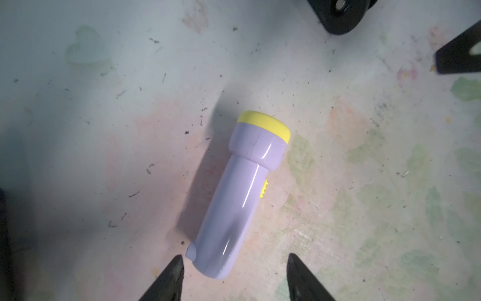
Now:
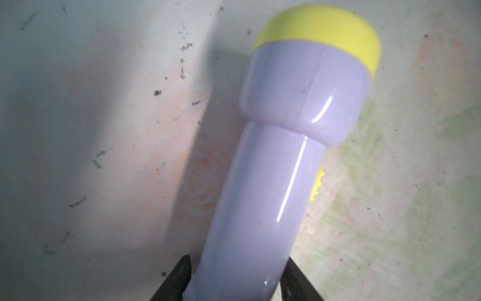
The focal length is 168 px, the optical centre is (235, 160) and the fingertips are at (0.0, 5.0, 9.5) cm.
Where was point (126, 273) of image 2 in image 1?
[159, 241]
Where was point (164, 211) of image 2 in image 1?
[185, 201]
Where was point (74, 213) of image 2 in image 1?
[131, 201]
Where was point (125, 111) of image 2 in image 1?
[168, 142]
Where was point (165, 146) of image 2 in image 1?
[189, 162]
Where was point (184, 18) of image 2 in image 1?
[203, 95]
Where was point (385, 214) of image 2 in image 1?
[320, 206]
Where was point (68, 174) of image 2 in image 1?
[130, 177]
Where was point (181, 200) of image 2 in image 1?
[196, 194]
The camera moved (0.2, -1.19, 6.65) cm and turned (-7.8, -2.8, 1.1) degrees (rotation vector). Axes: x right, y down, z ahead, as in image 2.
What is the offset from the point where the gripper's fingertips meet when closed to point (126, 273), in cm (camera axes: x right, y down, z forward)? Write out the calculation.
Match in image 1: (159, 241)
Lens distortion: small
Without the rotation = (159, 241) rotated by (7.8, 2.8, -1.1) degrees = (174, 214)
Parallax in y = 214 − 273 = -59 px
Pixels from centre = 214 − 160 = 54 px
Depth = (focal length × move down − pixels from centre × move ahead) ÷ parallax = (168 × (-1.19) − 54 × 6.65) ÷ (-59) = (-199.92 − 359.1) ÷ (-59) = -559.02 ÷ (-59) = 9.5 cm
Right of the camera ≈ -6.1 cm
Down from the camera ≈ 5.9 cm
From the fingertips = (right, down, depth) − fingertips = (-6.1, 5.9, 9.5) − (0.0, 5.0, 9.5) = (-6.1, 0.9, 0.0) cm
Would the fingertips close on that exact spot? no
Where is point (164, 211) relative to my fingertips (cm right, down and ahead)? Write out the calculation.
Match in image 1: (185, 201)
Lens distortion: small
Without the rotation = (185, 201) rotated by (7.8, 2.8, -1.1) degrees = (195, 178)
Parallax in y = 178 − 211 = -33 px
Pixels from centre = 178 − 160 = 18 px
Depth = (focal length × move down − pixels from centre × move ahead) ÷ parallax = (168 × (-1.19) − 18 × 6.65) ÷ (-33) = (-199.92 − 119.7) ÷ (-33) = -319.62 ÷ (-33) = 9.7 cm
Right of the camera ≈ -4.1 cm
Down from the camera ≈ 2.7 cm
From the fingertips = (right, down, depth) − fingertips = (-4.1, 2.7, 9.7) − (0.0, 5.0, 9.5) = (-4.1, -2.3, 0.2) cm
Would the fingertips close on that exact spot? no
